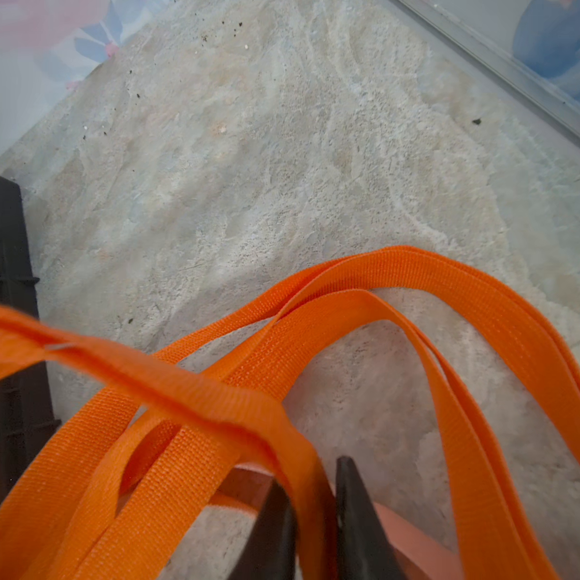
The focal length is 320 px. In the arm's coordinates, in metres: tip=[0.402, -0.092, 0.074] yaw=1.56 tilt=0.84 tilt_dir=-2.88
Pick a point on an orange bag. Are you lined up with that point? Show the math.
Orange bag: pixel (128, 542)
Spot straight below the gripper: (324, 475)
Gap right in the picture ≈ -0.083 m
Gap up in the picture ≈ -0.028 m
Picture right, in the arm's axes = (cos(yaw), sin(yaw)) = (cos(1.56), sin(1.56)) = (0.011, 1.000)
Picture up, in the arm's axes = (-sin(yaw), cos(yaw)) = (-1.000, 0.011)
Move = gap right × picture right + gap up × picture up = -0.083 × (0.011, 1.000) + (-0.028) × (-1.000, 0.011) = (0.027, -0.083) m
New position = tip + move = (0.402, -0.092) + (0.027, -0.083) = (0.429, -0.175) m
Length of the move = √(0.027² + (-0.083)²) = 0.087 m
Lined up (within 0.02 m)? 0.087 ≥ 0.02, so no
